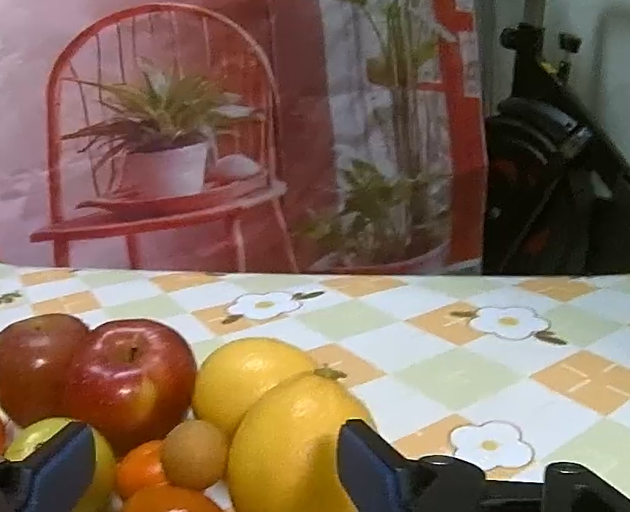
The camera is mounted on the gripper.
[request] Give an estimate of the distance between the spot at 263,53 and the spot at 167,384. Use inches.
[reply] approximately 33.3 inches
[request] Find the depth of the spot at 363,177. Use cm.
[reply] approximately 113.8 centimeters
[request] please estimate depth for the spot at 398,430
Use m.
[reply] approximately 0.267 meters
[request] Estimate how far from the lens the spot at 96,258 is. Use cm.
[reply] approximately 92.1 centimeters
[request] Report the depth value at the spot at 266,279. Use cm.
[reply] approximately 49.0 centimeters
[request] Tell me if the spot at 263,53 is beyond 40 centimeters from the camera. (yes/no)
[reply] yes
